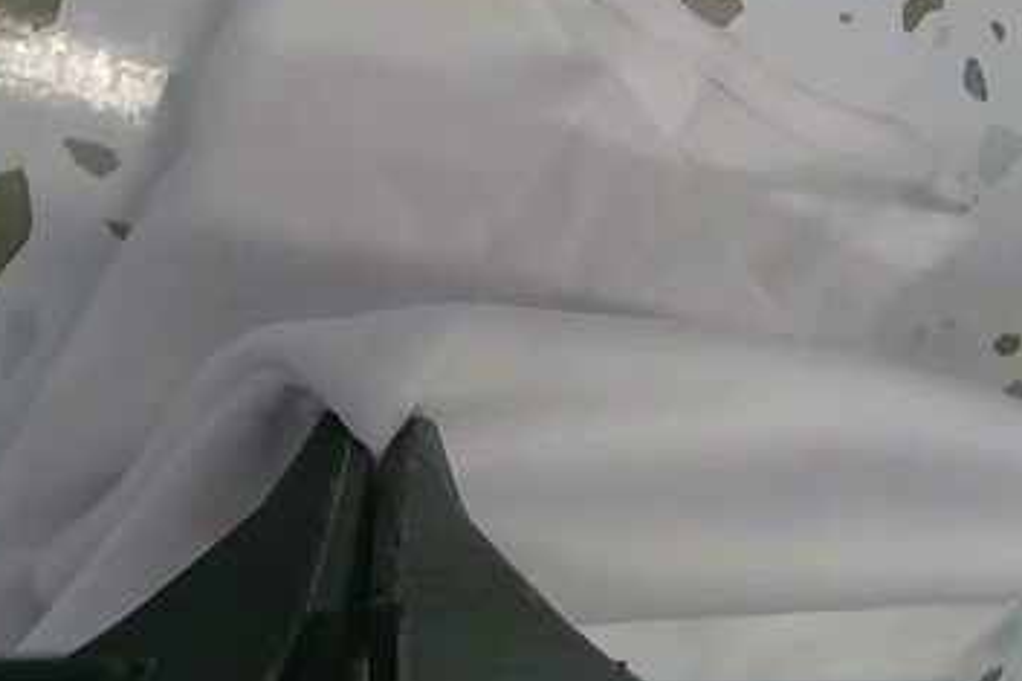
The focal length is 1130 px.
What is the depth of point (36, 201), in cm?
22.2
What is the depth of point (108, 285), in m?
0.23
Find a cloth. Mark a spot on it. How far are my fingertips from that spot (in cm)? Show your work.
Where the fingertips would meet: pixel (379, 436), depth ≈ 14.8 cm
Cloth: pixel (484, 189), depth ≈ 26.0 cm
Ahead = object depth - fingertip depth = 26.0 - 14.8 = 11.2 cm
Right of the fingertips ≈ 1.8 cm
Down from the fingertips ≈ -3.8 cm
Distance = √(ahead² + right² + down²) = √(11.2² + 1.8² + (-3.8)²) = 12.0 cm
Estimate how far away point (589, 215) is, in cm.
27.5
